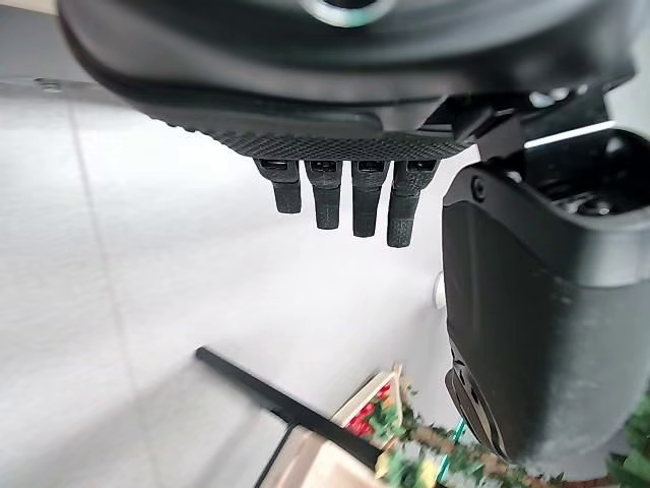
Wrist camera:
> I'm trying to tell which is farther from the camera, the spot at pixel 225,310 or the spot at pixel 482,172.
Options: the spot at pixel 482,172 | the spot at pixel 225,310
the spot at pixel 225,310
> How far is the spot at pixel 237,305 from the spot at pixel 326,435?
Options: 39.2cm | 25.9cm | 59.5cm
39.2cm
> I'd like the distance from the camera to the spot at pixel 521,101.
Options: 21.4cm | 2.5cm | 5.1cm | 10.4cm
5.1cm
